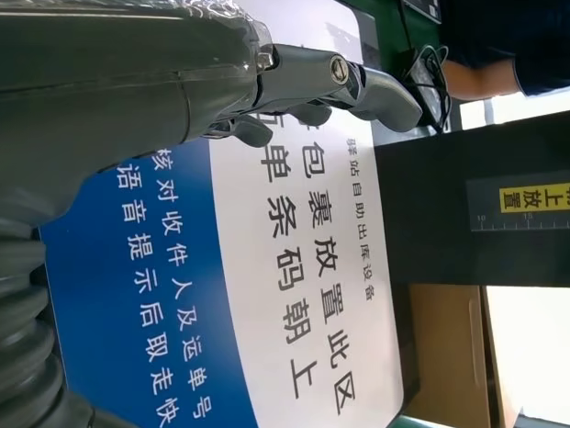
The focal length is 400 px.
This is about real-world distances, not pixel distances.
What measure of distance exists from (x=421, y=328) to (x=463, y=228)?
6.15 inches

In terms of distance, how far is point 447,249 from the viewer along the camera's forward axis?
370 mm

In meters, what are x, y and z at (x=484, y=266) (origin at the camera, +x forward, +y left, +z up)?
(0.349, -0.183, -0.049)

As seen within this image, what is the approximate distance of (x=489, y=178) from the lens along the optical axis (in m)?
0.34

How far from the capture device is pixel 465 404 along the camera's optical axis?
1.395 ft

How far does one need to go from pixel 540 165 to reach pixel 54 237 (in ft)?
1.12

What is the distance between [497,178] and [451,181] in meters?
0.04

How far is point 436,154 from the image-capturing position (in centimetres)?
36.5

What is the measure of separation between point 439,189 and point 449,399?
251mm

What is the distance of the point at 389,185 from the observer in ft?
1.31

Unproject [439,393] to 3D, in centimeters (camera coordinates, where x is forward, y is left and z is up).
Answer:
(44.5, -18.1, -21.0)

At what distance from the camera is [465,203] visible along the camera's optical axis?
352 mm

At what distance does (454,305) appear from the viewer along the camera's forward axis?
0.42 m

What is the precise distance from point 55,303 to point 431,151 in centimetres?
32.1

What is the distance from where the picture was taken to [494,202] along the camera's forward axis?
33.6cm

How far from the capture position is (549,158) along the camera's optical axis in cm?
30.4

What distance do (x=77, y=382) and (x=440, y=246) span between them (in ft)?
1.03

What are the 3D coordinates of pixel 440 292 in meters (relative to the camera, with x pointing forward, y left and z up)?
(0.435, -0.176, -0.089)
